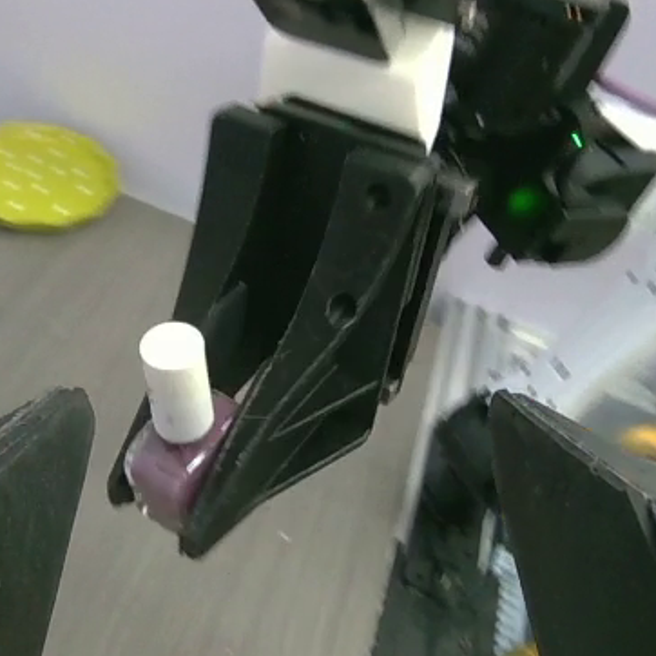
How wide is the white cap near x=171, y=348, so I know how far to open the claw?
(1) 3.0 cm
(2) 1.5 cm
2
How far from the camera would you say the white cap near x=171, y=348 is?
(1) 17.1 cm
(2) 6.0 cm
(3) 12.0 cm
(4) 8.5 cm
1
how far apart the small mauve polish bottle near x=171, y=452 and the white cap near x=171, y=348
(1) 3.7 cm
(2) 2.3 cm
1
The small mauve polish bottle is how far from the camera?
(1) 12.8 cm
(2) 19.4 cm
2
